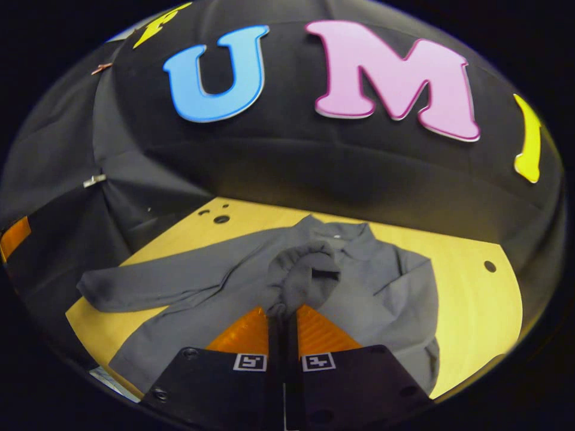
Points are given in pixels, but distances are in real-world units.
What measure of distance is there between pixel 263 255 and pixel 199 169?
37.9cm

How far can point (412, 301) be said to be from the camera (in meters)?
0.262

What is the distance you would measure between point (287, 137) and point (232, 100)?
162mm

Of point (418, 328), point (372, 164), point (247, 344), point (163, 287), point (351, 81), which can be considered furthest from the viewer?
point (372, 164)

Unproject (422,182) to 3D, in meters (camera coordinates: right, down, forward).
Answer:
(0.325, -0.091, 0.372)

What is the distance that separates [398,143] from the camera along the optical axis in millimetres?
337

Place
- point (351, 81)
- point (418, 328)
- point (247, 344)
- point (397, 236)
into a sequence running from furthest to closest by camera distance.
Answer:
point (397, 236) → point (351, 81) → point (418, 328) → point (247, 344)

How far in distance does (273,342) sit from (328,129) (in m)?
0.418

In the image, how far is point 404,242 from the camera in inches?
17.11

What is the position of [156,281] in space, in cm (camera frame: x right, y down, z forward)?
(-28.9, 16.4, 32.8)

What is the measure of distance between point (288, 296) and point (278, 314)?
2.2 centimetres

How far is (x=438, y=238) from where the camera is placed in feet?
1.417

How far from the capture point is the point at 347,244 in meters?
0.443

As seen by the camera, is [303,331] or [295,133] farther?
[295,133]

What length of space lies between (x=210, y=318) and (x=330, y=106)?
20.44 inches

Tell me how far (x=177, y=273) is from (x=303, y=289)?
0.346m

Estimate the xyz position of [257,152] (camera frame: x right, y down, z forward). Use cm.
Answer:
(-7.4, -18.1, 46.1)

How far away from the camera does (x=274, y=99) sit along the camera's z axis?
34.7 cm

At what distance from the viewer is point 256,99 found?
35.2 centimetres

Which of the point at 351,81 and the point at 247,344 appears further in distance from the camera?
the point at 351,81

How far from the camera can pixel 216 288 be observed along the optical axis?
33.8 cm

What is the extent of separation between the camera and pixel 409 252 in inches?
15.04

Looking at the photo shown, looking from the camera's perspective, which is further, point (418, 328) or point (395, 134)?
point (395, 134)
